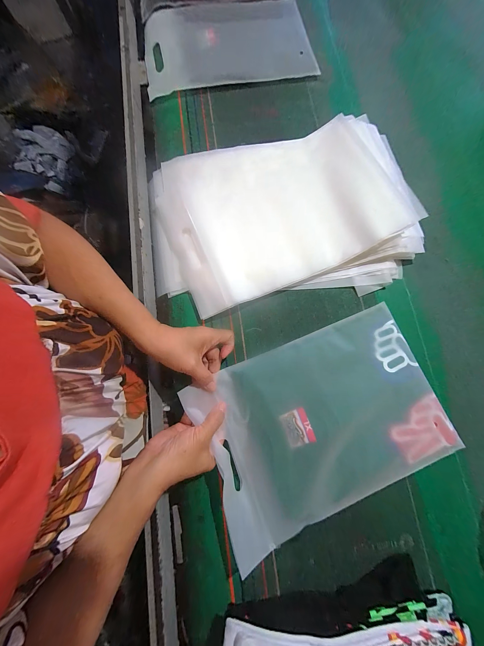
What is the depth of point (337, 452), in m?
0.316
